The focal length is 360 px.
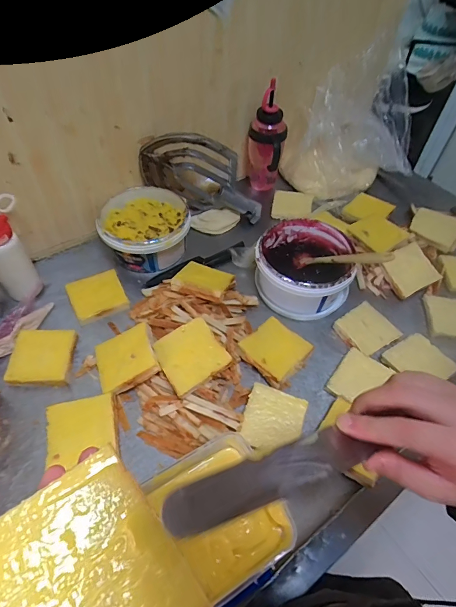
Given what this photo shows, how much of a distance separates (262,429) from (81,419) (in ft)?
0.99

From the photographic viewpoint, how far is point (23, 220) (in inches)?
30.58

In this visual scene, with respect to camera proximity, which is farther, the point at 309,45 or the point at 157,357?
the point at 309,45

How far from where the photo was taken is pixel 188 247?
0.99 m

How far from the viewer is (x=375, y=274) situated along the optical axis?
2.697ft

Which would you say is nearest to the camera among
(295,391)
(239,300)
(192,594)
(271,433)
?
(192,594)

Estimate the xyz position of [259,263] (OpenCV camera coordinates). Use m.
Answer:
(0.064, -0.083, 0.732)

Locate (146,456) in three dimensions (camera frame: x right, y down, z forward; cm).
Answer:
(-13.7, 25.8, 60.2)

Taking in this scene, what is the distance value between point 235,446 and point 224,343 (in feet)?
0.68

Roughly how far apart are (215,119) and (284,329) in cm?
53.9

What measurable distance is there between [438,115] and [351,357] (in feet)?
5.16

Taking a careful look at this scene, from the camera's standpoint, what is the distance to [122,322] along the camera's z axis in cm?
75.9

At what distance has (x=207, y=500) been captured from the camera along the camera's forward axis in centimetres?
19.8

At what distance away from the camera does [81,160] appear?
744mm

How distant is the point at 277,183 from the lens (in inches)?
41.97

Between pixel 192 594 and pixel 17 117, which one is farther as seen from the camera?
pixel 17 117

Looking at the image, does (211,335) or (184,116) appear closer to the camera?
(211,335)

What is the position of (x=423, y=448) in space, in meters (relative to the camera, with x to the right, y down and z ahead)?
(0.125, 0.092, 0.229)

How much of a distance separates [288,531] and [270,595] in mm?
104

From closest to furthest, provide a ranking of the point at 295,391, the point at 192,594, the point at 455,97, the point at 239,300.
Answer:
1. the point at 192,594
2. the point at 295,391
3. the point at 239,300
4. the point at 455,97

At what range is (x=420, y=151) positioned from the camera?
1850mm

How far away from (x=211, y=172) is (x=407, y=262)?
517mm

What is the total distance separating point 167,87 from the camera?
0.78m
